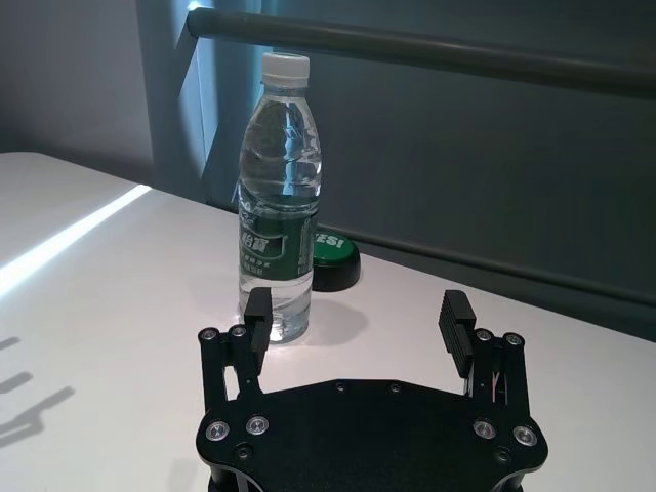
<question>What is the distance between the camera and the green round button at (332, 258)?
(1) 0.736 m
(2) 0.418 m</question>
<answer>(2)</answer>
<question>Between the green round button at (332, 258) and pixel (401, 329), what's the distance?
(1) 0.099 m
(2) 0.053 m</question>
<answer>(1)</answer>
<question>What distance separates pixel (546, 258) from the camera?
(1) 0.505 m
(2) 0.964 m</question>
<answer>(2)</answer>
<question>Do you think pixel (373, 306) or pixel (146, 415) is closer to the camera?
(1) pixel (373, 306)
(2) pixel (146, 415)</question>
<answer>(2)</answer>
